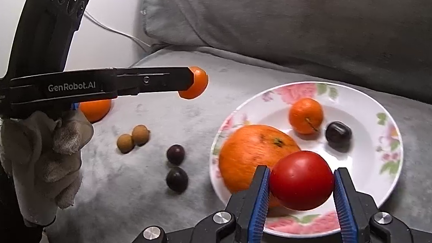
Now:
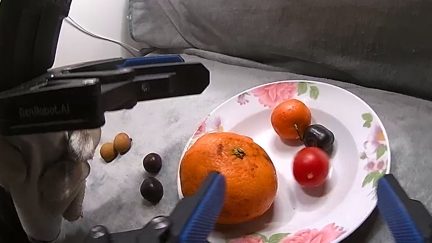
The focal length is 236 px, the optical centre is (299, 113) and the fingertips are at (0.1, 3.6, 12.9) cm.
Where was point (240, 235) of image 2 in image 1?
[275, 217]
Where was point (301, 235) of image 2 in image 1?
[330, 215]
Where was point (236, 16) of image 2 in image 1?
[258, 19]
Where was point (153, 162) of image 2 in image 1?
[178, 153]
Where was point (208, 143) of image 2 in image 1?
[250, 133]
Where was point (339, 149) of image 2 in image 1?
[356, 142]
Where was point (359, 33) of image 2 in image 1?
[373, 42]
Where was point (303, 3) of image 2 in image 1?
[325, 12]
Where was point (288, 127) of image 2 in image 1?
[302, 123]
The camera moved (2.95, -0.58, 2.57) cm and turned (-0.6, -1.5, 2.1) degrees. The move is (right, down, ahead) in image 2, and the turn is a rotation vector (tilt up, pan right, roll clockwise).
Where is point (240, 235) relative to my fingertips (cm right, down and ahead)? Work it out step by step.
Match in image 1: (275, 217)
Lens distortion: too large to triangulate
Depth by eye: about 14.4 cm
Right of the camera: about -4.1 cm
Down from the camera: about 8.5 cm
Offset = (right, down, depth) - fingertips = (-4.1, 8.5, 14.4) - (0.1, 3.6, 12.9) = (-4.2, 4.9, 1.5) cm
Between the fingers? no
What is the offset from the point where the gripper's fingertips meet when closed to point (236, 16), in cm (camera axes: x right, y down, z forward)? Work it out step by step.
Match in image 1: (258, 19)
Lens distortion: too large to triangulate
Depth by eye: about 29.7 cm
Right of the camera: about -8.7 cm
Down from the camera: about -13.3 cm
Offset = (right, down, depth) - fingertips = (-8.7, -13.3, 29.7) - (0.1, 3.6, 12.9) = (-8.8, -16.9, 16.8) cm
Between the fingers? no
